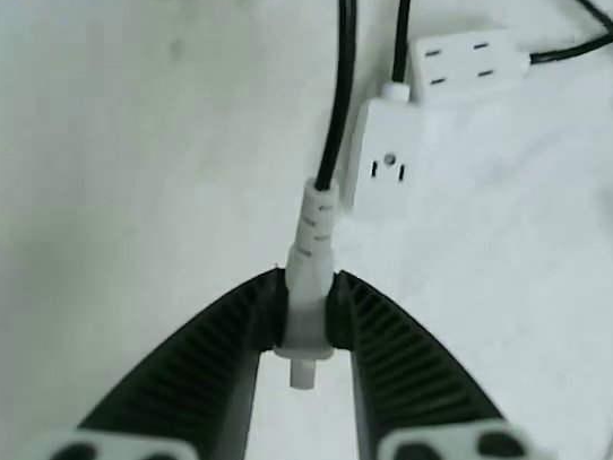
- Could you estimate how far the surface at <610, 309> is from the camera? Tell me briefly.
- That's 253 mm.
- So how far is the surface at <312, 428> from the surface at <148, 8>? Tell me briefly.
- That's roughly 203 mm.
- Estimate the distance from the camera to the surface at <92, 263>. Tell me briefly.
- It's roughly 227 mm from the lens.
- Depth of the surface at <440, 388> from the viewer? Tell me briefly.
- 92 mm or so.
- Find the distance between the surface at <312, 428> and the camera. Tell me briefly.
- Roughly 236 mm from the viewpoint.
- How much distance separates the camera from the surface at <63, 230>? Tell me briefly.
- I'd estimate 225 mm.
